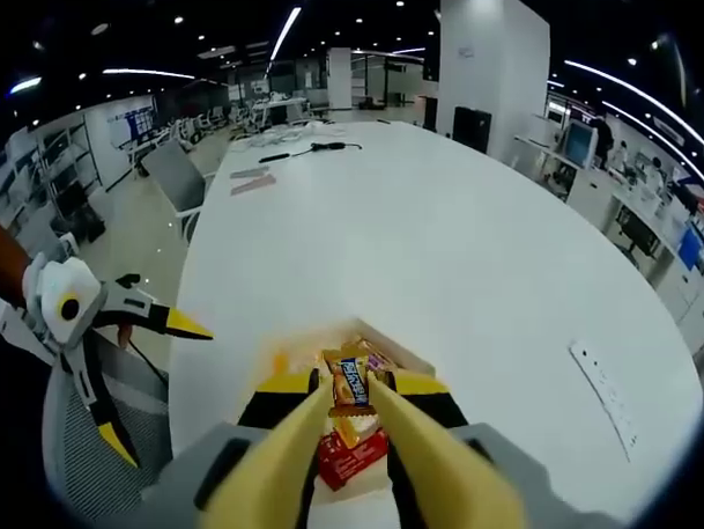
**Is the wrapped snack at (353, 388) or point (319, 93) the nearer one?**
the wrapped snack at (353, 388)

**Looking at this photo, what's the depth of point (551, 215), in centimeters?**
55.6 cm

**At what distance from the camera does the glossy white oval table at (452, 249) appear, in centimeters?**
43.5 cm

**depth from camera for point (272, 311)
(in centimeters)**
33.6 cm

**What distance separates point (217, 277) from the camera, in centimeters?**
38.8 cm

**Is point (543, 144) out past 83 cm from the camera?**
yes

